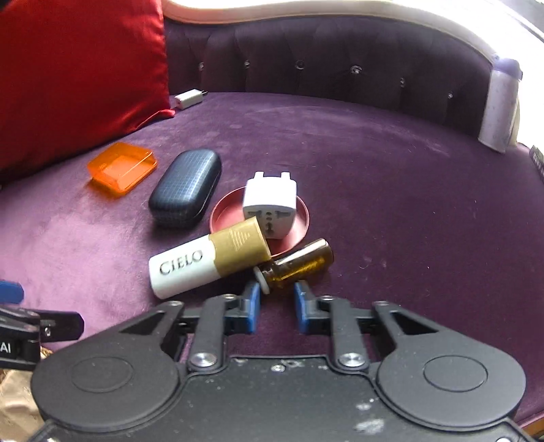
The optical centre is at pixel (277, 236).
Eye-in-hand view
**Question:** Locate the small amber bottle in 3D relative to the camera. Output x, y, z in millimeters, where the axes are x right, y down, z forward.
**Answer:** 12, 24, 158

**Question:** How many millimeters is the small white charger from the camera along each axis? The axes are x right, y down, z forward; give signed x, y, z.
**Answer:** -149, -209, 362

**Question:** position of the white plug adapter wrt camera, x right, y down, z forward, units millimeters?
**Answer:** -7, -14, 165

